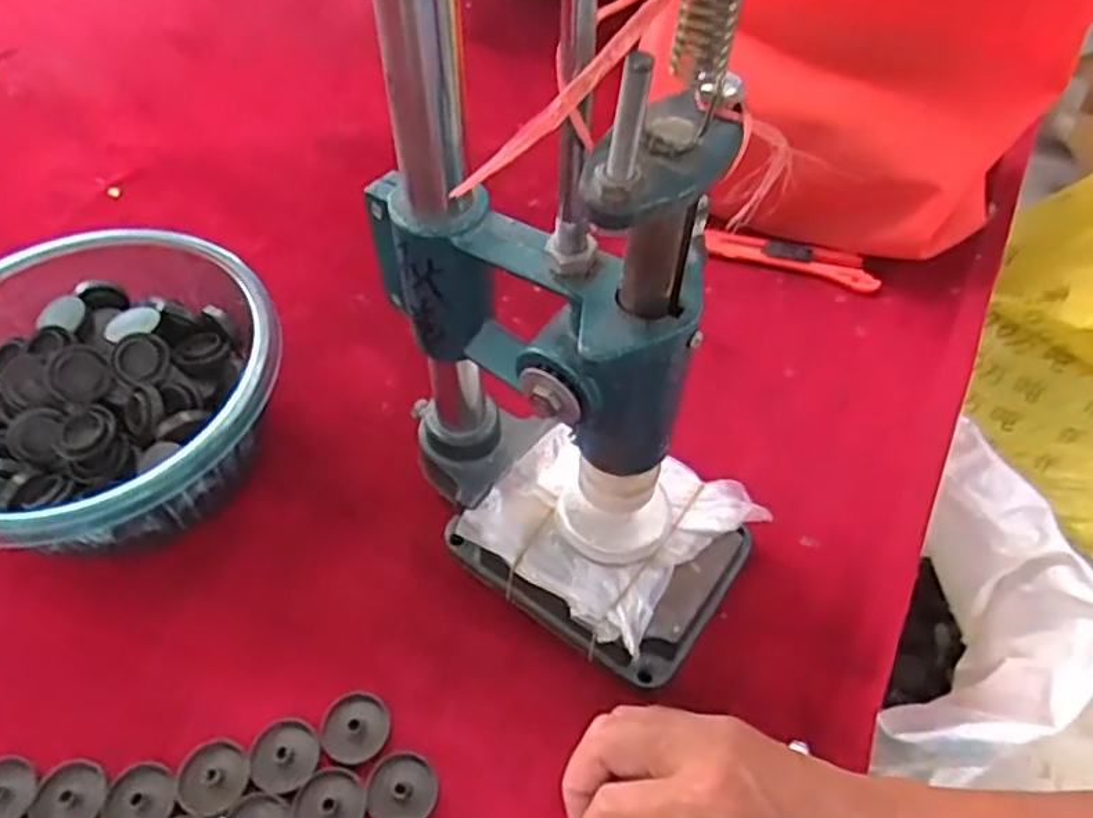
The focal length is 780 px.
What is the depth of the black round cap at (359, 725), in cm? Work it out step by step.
Endpoints: (354, 692), (354, 768)
Physical span ≈ 3.8 cm
Span in pixels = 768 - 692 = 76 px
Distance from the camera = focal length * physical span / span in pixels = 780 * 3.8 / 76 = 39.0 cm
